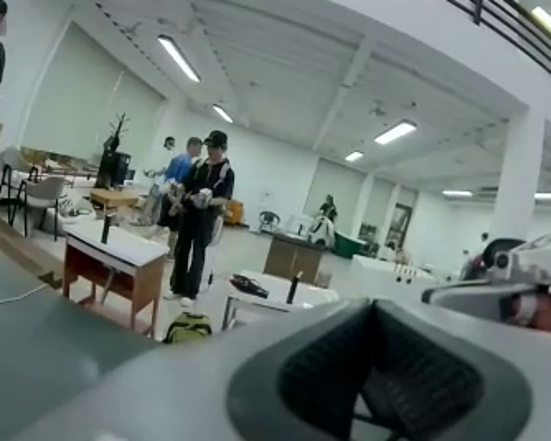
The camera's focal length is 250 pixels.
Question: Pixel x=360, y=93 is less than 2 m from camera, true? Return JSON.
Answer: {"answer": false}

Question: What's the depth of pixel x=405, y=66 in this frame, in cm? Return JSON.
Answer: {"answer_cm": 180.6}

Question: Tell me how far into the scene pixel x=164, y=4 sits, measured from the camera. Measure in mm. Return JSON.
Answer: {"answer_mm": 2122}

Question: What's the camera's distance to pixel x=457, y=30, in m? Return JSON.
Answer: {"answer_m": 1.122}

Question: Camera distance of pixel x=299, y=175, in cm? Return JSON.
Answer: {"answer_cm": 569.6}

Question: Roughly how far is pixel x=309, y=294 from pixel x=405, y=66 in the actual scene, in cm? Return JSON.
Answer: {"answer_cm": 217.9}

